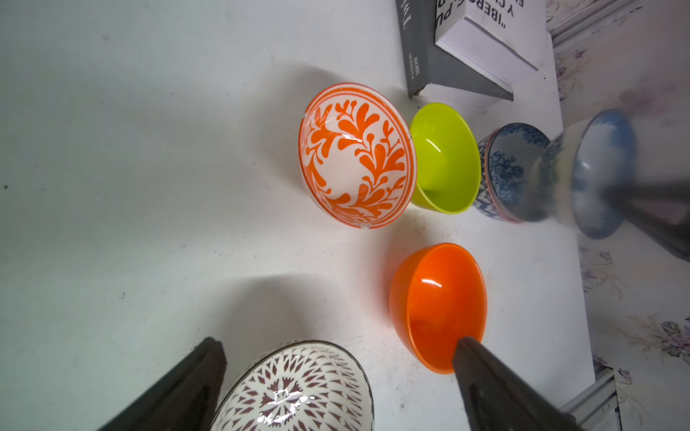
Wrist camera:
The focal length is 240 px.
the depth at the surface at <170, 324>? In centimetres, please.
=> 17.3 cm or so.
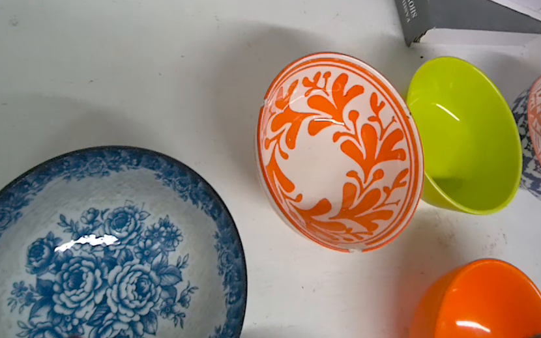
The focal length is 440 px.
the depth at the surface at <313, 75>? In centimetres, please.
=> 27.6 cm or so.
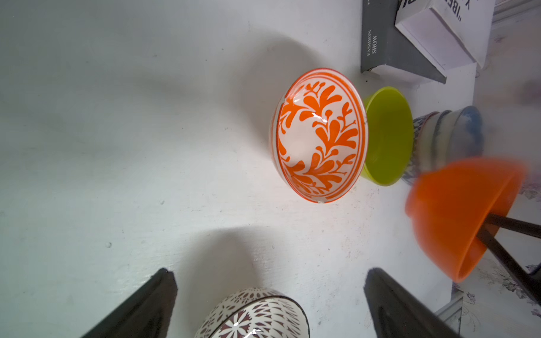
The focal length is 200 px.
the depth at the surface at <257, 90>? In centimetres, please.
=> 20.6 cm or so.
